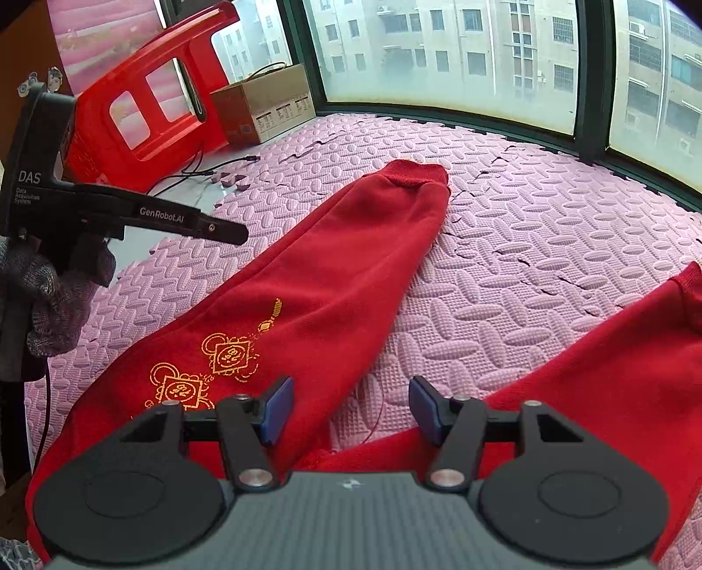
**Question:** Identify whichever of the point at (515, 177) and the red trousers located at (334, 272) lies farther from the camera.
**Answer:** The point at (515, 177).

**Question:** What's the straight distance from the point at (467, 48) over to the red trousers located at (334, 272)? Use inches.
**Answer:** 18.6 inches.

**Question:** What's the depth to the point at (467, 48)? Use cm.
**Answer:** 39.2 centimeters.

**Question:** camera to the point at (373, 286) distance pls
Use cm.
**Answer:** 21.1 centimeters.

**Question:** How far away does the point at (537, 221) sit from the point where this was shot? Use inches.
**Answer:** 10.3 inches.

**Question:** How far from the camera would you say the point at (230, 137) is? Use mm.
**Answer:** 648 millimeters.

